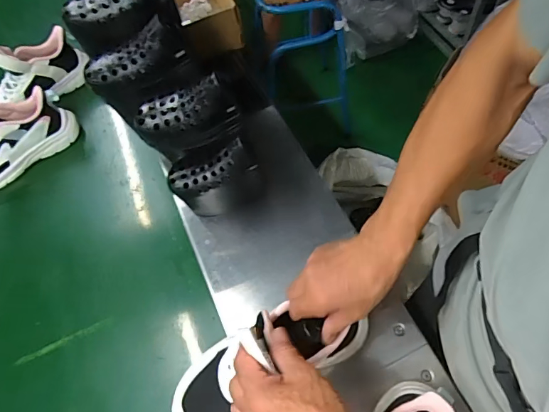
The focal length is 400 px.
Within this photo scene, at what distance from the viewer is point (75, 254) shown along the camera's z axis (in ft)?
2.27

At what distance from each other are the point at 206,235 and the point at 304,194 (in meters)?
0.17

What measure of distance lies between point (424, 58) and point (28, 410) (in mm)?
1738

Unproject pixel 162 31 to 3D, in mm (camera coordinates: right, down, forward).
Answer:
(-145, -227, 511)

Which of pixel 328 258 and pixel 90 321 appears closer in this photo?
pixel 328 258

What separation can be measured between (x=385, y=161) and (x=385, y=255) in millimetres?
1063

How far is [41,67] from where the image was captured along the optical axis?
0.78 m

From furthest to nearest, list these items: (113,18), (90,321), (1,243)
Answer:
1. (1,243)
2. (90,321)
3. (113,18)

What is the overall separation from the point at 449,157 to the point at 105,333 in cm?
53.0

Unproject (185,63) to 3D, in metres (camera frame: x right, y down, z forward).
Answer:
(-0.125, -0.202, 0.559)

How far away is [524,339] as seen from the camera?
0.917ft

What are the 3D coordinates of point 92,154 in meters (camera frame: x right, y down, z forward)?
(-0.359, -0.106, 0.806)

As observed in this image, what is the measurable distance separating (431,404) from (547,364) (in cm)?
18.5

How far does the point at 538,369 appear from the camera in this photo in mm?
270

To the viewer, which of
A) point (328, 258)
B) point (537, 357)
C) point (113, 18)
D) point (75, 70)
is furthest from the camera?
point (75, 70)

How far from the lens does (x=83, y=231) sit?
28.51 inches

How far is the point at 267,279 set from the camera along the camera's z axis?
603 millimetres

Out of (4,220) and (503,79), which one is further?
(4,220)

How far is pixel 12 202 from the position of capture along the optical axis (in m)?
0.75

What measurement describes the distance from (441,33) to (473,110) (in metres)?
1.42

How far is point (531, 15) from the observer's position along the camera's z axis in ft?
0.91

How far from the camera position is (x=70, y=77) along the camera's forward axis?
83.4 centimetres

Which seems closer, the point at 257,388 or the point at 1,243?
the point at 257,388
